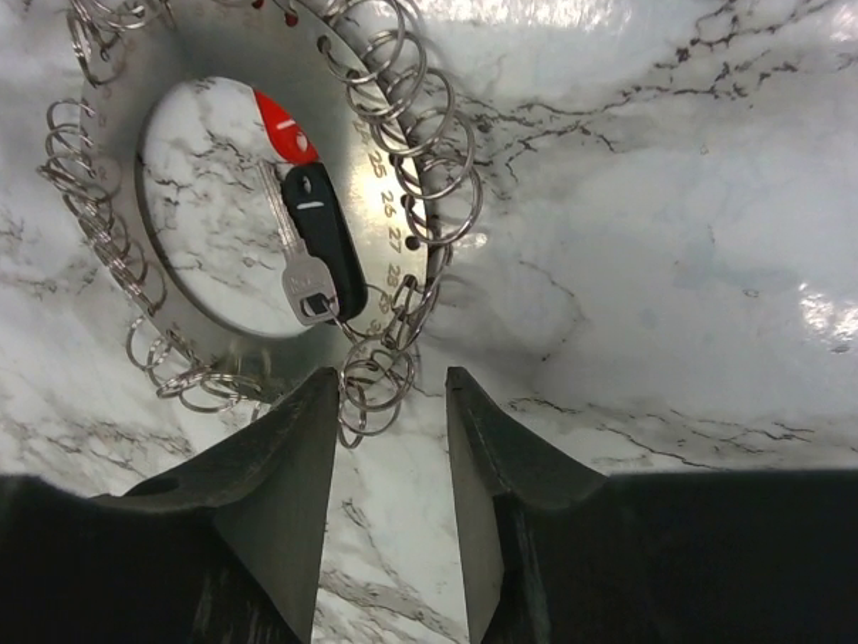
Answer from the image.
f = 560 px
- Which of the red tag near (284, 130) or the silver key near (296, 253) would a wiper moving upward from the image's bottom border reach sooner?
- The silver key
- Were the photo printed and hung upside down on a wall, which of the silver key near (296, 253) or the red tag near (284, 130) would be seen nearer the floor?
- The red tag
